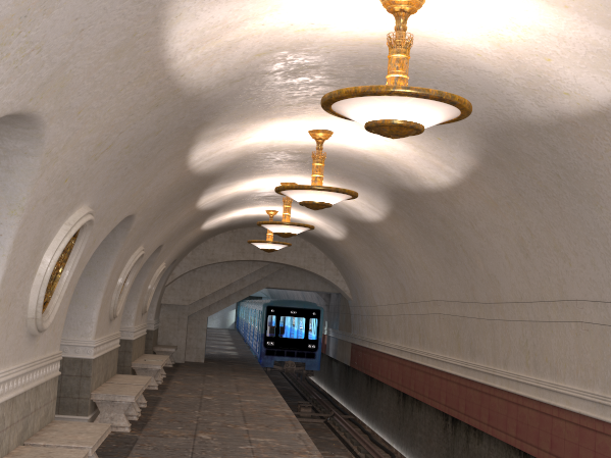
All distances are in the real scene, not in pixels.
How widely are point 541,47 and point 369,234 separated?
11.5 meters

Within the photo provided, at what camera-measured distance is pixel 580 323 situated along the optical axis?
31.7ft

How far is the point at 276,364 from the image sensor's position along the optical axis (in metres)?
33.6

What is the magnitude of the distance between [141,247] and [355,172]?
350 centimetres

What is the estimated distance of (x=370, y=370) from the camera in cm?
2259

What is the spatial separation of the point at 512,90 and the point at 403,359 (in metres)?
12.0

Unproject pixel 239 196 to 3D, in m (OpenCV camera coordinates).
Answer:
(-1.25, -0.61, 16.96)

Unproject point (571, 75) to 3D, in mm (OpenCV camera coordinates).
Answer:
(1935, -1113, 6651)

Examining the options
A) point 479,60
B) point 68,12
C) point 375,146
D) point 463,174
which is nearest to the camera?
point 68,12

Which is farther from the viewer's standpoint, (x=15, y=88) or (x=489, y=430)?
(x=489, y=430)

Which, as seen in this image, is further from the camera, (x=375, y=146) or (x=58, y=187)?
(x=375, y=146)

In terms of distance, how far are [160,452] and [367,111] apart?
6516mm

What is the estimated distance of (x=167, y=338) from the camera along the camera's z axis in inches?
1037

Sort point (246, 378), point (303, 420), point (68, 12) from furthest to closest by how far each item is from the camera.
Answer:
point (303, 420)
point (246, 378)
point (68, 12)

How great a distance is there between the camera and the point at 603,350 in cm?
918

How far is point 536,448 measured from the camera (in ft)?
36.0

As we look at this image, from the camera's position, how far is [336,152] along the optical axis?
12.3 m

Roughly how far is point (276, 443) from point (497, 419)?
9.99 ft

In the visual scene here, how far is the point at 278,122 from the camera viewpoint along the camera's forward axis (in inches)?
404

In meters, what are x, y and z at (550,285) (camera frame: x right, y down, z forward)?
(2.75, 0.63, 10.24)

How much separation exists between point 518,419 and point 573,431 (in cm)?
179

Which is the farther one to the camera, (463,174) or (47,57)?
(463,174)

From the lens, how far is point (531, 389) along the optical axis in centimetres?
1121
